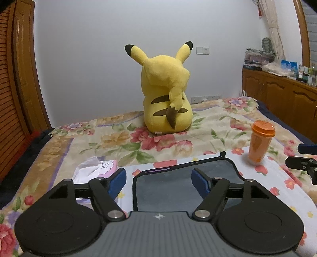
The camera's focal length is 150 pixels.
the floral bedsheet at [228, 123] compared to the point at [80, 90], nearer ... the floral bedsheet at [228, 123]
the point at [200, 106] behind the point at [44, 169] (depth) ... 50.0 centimeters
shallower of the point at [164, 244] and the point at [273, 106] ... the point at [164, 244]
